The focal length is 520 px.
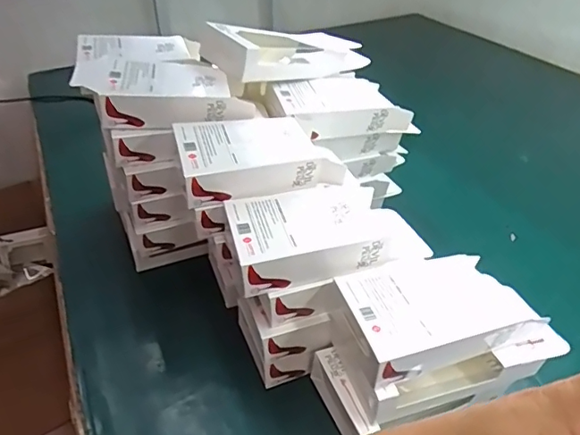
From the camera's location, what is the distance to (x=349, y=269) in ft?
1.548

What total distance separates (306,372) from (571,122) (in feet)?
2.790

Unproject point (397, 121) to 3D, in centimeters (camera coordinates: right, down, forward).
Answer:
(13.2, -11.9, 63.6)

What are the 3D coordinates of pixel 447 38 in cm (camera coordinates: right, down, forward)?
(44.0, -50.0, 144.7)

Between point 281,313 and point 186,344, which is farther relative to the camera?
point 186,344

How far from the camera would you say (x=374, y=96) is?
71.6 centimetres

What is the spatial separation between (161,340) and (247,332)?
356 millimetres

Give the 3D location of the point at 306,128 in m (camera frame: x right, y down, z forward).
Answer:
(0.020, -0.104, 0.598)

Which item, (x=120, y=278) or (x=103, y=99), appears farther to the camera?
(x=120, y=278)

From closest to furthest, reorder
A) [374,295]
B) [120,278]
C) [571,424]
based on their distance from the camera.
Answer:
[571,424] → [374,295] → [120,278]

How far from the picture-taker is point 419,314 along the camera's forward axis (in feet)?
1.423

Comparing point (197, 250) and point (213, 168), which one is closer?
point (213, 168)

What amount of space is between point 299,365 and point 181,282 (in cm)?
34.6

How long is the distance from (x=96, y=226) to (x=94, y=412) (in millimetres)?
324

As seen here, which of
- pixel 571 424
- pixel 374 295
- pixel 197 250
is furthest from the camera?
pixel 197 250

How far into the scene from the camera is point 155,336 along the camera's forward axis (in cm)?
86.8

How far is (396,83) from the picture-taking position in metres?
1.496

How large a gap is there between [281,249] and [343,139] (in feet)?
0.783

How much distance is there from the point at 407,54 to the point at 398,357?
1.236 metres

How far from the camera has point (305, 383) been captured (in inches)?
20.32

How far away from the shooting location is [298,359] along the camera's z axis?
509 millimetres

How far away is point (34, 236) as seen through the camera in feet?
4.745

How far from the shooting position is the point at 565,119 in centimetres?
106.9
